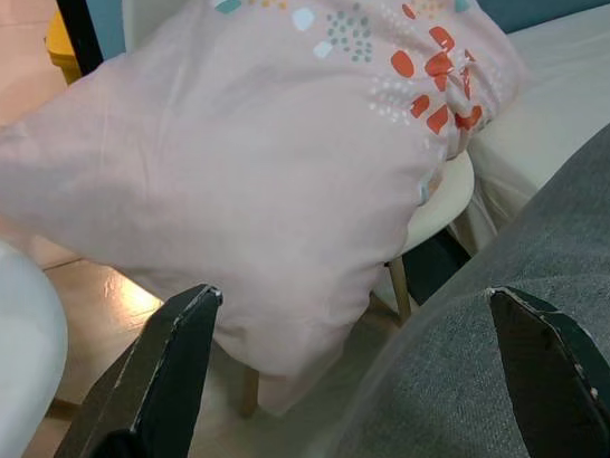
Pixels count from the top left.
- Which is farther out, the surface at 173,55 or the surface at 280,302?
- The surface at 173,55
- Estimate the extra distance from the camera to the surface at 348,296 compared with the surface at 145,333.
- 0.302 metres
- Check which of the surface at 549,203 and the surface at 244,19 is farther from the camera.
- The surface at 244,19
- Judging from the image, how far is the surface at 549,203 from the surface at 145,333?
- 0.208 metres
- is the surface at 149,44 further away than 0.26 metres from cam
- Yes
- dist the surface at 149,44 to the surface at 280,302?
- 0.272 metres
